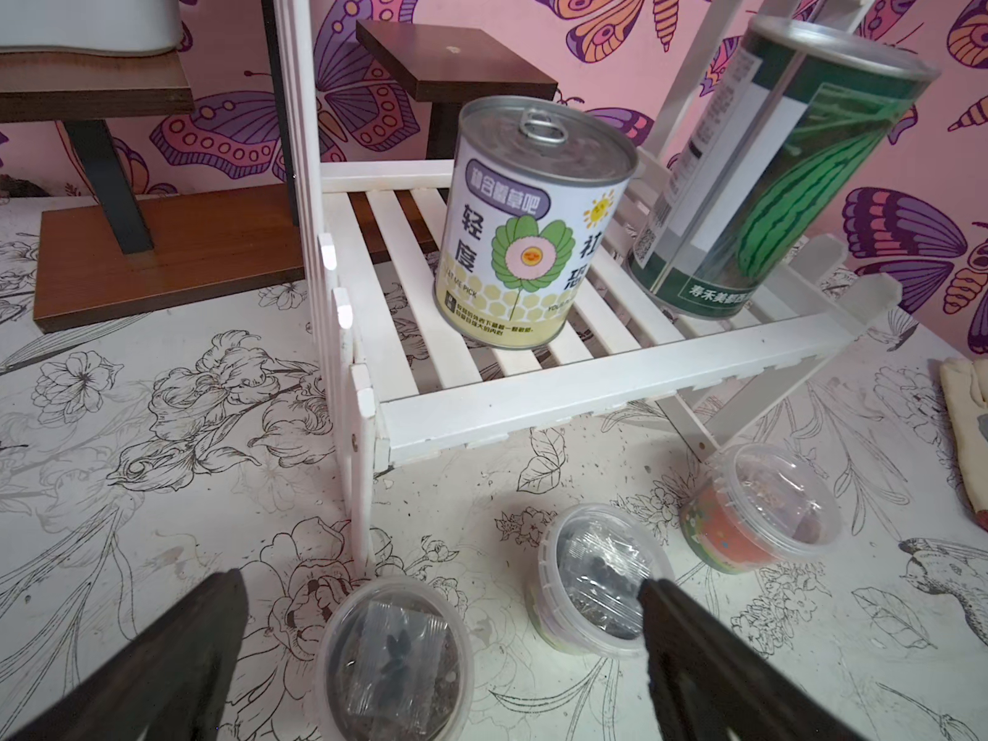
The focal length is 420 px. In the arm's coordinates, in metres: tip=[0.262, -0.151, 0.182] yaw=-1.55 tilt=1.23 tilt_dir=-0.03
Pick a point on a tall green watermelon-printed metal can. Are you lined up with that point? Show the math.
Tall green watermelon-printed metal can: at (817, 88)
Spot straight below the gripper: (405, 682)
Offset right in the image: about 0.141 m
Offset up in the image: about 0.158 m
Image right, in the arm's axes = (cos(yaw), sin(yaw)) = (cos(-1.55), sin(-1.55)) = (0.021, -1.000)
Image up, in the arm's axes = (-sin(yaw), cos(yaw)) = (1.000, 0.021)
Move = offset right * image right + offset up * image up = 0.141 * (0.021, -1.000) + 0.158 * (1.000, 0.021) = (0.161, -0.138) m
Goal = tip + move = (0.262, -0.151) + (0.161, -0.138) = (0.423, -0.289) m
Distance to move = sqrt(0.161^2 + (-0.138)^2) = 0.212 m
Lined up (within 0.02 m)? 0.212 >= 0.02, so no
